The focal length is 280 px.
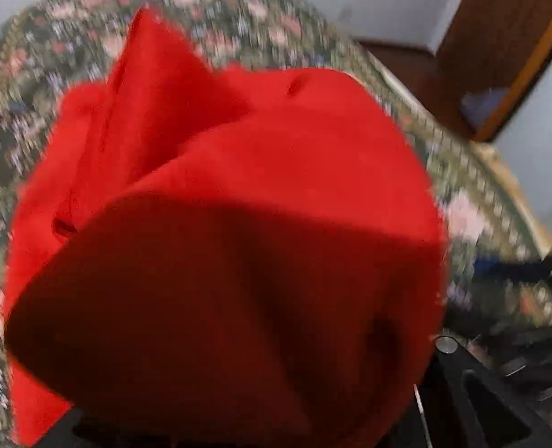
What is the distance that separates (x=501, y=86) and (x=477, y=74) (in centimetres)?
21.0

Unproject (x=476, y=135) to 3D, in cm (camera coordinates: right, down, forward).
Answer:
(89.1, -38.0, 96.2)

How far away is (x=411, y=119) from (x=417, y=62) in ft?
5.843

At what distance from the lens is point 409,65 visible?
4.892ft

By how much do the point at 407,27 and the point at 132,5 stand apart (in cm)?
186.6

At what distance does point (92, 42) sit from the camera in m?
0.313

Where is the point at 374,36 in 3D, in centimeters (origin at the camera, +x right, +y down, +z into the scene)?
(63.6, -124.0, 145.8)

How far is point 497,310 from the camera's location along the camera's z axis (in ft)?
0.621

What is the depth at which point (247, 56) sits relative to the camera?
0.344 meters

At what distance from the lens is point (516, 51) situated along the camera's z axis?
37.24 inches

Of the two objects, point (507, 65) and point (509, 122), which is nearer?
point (509, 122)

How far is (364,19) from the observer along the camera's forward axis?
1322 mm

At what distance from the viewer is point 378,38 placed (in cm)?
148.0

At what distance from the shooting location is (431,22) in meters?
1.404

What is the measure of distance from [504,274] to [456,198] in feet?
0.418

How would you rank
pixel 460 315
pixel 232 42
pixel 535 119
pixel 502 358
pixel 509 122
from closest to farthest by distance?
pixel 502 358 < pixel 460 315 < pixel 232 42 < pixel 535 119 < pixel 509 122

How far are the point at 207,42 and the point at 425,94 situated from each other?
1.487m

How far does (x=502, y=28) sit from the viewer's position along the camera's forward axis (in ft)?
3.117

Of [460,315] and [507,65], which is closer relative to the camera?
[460,315]

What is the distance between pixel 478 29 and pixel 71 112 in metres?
2.129

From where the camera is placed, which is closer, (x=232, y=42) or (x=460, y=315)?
(x=460, y=315)

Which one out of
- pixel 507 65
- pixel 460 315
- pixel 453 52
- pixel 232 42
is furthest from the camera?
pixel 453 52

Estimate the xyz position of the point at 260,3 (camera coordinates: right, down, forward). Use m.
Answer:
(-0.037, -0.378, 0.373)
